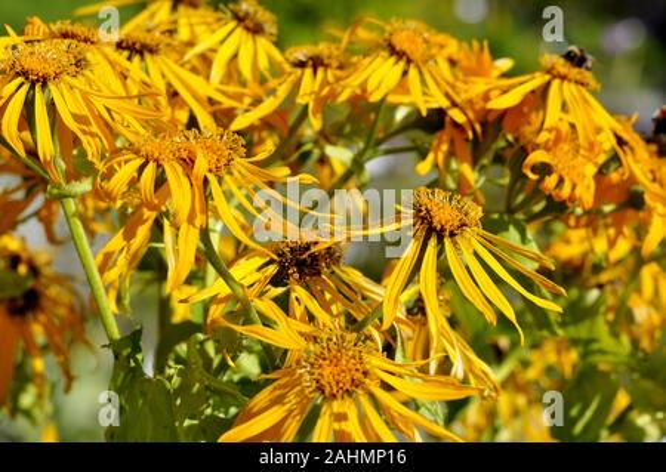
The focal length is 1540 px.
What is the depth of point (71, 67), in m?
0.563
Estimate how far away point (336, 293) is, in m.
0.557
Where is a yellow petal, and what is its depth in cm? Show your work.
Pixel: (400, 280)
Opposite edges: (382, 329), (419, 233)
Span in pixels = √((419 − 382)² + (329 − 233)²) = 103 px
Physical span ≈ 3.5 cm
Distance = focal length × physical span ÷ span in pixels = 1540 × 3.5 ÷ 103 = 52.3 cm
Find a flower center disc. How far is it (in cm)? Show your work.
Pixel: (46, 59)
Opposite edges: (5, 64), (85, 56)
Span in pixels = √((85 − 5)² + (64 − 56)²) = 80 px
Physical span ≈ 2.9 cm
Distance = focal length × physical span ÷ span in pixels = 1540 × 2.9 ÷ 80 = 55.8 cm
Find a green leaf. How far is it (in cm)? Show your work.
Pixel: (139, 397)
Opposite edges: (123, 338), (151, 440)
Span in pixels = √((151 − 123)² + (440 − 338)²) = 106 px
Physical span ≈ 3.8 cm
Distance = focal length × physical span ÷ span in pixels = 1540 × 3.8 ÷ 106 = 55.2 cm
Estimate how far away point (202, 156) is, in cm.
53.5
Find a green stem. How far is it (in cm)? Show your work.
Pixel: (89, 267)
Opposite edges: (65, 197), (114, 341)
Span in pixels = √((114 − 65)² + (341 − 197)²) = 152 px
Physical span ≈ 5.5 cm
Distance = focal length × physical span ÷ span in pixels = 1540 × 5.5 ÷ 152 = 55.7 cm
